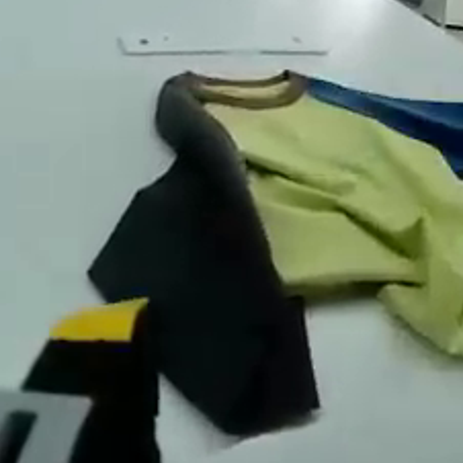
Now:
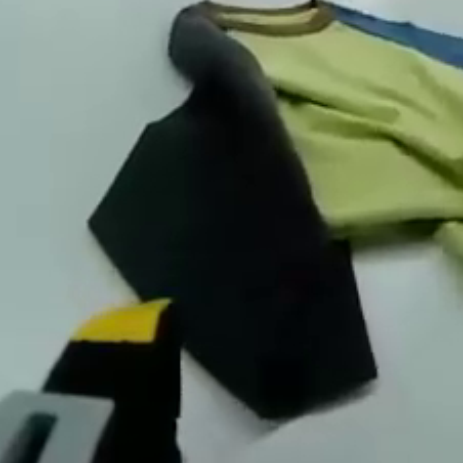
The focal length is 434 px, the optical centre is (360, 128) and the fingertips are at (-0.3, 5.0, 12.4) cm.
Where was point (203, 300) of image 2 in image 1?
[181, 337]
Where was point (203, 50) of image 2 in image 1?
[184, 122]
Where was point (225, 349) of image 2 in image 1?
[197, 374]
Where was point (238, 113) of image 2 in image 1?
[212, 184]
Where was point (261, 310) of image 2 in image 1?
[227, 348]
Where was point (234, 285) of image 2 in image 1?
[206, 327]
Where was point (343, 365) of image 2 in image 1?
[292, 395]
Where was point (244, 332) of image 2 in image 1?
[213, 364]
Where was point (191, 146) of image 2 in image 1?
[172, 211]
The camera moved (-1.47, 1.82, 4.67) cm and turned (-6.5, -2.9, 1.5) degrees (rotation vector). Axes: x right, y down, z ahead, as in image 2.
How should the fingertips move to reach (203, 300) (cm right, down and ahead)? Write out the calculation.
Same point in image 1: (181, 337)
Lens distortion: too large to triangulate
Estimated depth ≈ 16.8 cm
Right of the camera ≈ -6.8 cm
Down from the camera ≈ 7.4 cm
Offset = (right, down, depth) - fingertips = (-6.8, 7.4, 16.8) - (-0.3, 5.0, 12.4) = (-6.5, 2.4, 4.4) cm
Would closing now pinch that exact spot? no
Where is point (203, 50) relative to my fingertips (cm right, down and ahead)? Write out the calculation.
Same point in image 1: (184, 122)
Lens distortion: too large to triangulate
Estimated depth ≈ 29.1 cm
Right of the camera ≈ -11.1 cm
Down from the camera ≈ -5.5 cm
Offset = (right, down, depth) - fingertips = (-11.1, -5.5, 29.1) - (-0.3, 5.0, 12.4) = (-10.8, -10.5, 16.7) cm
Would closing now pinch that exact spot? no
